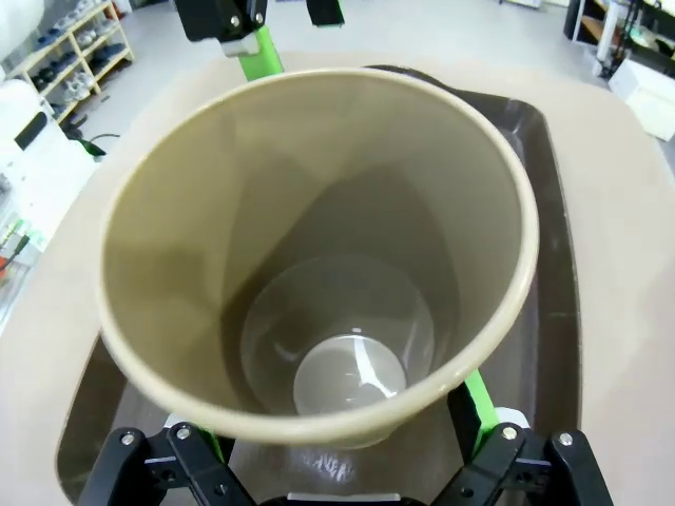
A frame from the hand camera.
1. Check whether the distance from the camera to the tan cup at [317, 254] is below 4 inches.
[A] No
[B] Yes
[A]
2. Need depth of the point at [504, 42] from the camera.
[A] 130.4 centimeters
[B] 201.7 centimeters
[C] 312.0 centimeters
[B]
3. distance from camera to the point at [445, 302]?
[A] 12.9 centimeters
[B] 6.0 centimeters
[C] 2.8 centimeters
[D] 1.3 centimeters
[A]
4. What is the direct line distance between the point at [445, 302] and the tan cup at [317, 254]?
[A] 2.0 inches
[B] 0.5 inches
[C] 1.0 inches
[A]
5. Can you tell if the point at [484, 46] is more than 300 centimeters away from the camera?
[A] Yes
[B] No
[B]
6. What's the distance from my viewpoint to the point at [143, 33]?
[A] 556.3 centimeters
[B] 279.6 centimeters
[B]
